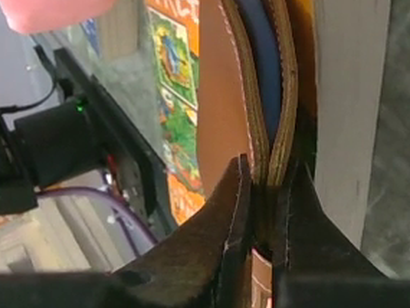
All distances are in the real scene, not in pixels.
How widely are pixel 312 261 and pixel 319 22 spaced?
77 mm

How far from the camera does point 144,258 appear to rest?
0.089 metres

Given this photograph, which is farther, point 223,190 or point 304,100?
point 304,100

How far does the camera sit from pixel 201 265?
0.271 ft

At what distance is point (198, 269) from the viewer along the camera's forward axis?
8.0 cm

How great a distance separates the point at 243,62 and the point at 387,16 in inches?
1.78

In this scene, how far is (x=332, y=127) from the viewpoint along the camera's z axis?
16.4 centimetres

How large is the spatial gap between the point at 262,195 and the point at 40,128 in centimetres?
38.0

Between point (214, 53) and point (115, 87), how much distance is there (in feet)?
0.935

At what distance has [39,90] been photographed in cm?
79.6

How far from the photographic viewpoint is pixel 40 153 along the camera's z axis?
467 mm

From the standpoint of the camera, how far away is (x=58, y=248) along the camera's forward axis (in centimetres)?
68.6

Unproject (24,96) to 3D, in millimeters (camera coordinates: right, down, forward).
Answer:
(-240, -80, 803)

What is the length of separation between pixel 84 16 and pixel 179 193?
13.7 cm

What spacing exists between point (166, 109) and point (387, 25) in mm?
149

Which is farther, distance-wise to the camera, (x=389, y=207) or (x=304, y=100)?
(x=389, y=207)

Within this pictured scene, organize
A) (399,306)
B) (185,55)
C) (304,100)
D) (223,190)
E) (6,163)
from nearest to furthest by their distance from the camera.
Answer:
(399,306) < (223,190) < (304,100) < (185,55) < (6,163)

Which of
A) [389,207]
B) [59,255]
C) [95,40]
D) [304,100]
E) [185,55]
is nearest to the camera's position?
[304,100]

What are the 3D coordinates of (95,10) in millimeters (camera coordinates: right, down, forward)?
(-37, -48, 195)

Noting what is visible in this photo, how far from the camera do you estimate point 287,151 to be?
0.131 metres

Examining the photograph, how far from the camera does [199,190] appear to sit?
280 millimetres

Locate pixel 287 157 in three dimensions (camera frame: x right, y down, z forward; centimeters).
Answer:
(1.9, 0.1, 13.1)

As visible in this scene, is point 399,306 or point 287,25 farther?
point 287,25
